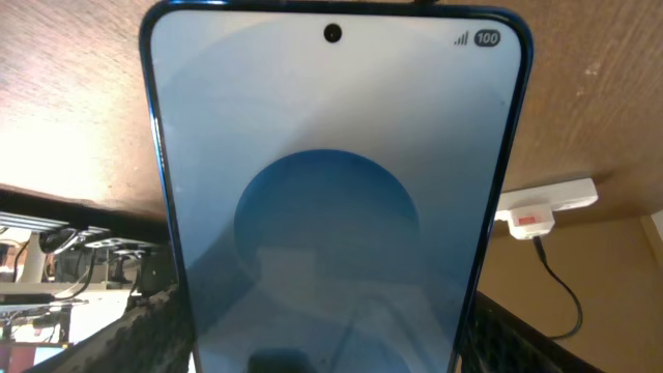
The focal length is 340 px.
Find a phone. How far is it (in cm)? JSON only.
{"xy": [335, 108], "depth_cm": 6.8}
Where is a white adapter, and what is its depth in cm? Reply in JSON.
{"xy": [528, 205], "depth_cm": 42.6}
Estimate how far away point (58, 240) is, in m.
0.375
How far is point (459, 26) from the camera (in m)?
0.061
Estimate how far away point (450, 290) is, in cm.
8.3
